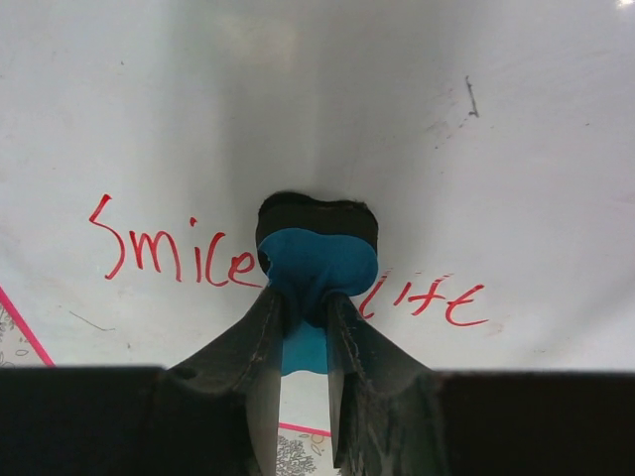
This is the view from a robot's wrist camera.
<question>How far into the scene is the point at (161,50), counting from the camera? Measure in mm.</question>
<answer>105 mm from the camera.</answer>
<question>Relative to the camera, is the point at (571,288) farther off than the point at (30,68)?</question>
<answer>Yes</answer>
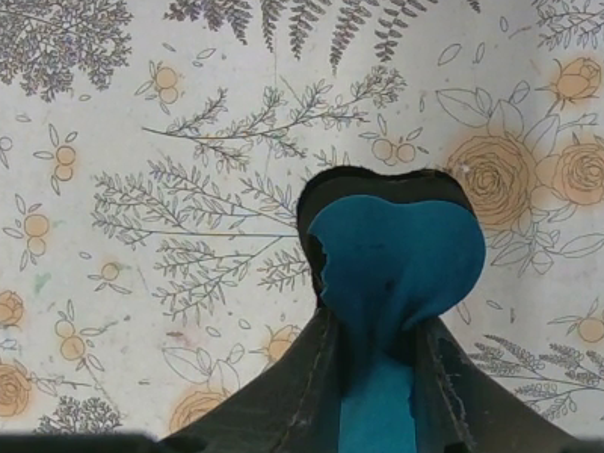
<question>How far into the scene is the point at (29,299), counting from the camera? Measure in mm.</question>
<answer>332 mm from the camera.</answer>
